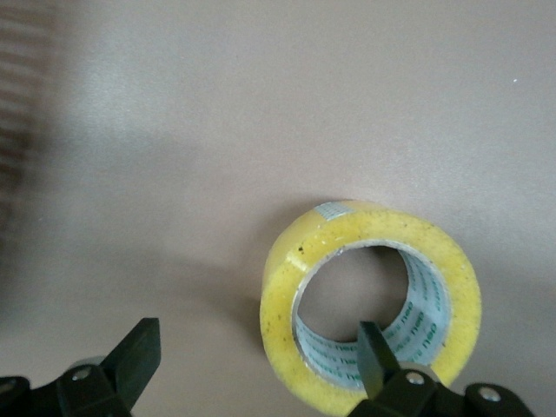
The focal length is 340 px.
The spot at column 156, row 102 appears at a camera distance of 19.2 centimetres.
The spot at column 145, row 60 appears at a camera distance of 18.9 centimetres.
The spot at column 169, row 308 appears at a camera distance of 20.7 centimetres.
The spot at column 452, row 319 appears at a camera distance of 16.7 centimetres.
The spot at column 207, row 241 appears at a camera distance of 20.3 centimetres.
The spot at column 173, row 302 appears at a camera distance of 20.7 centimetres.
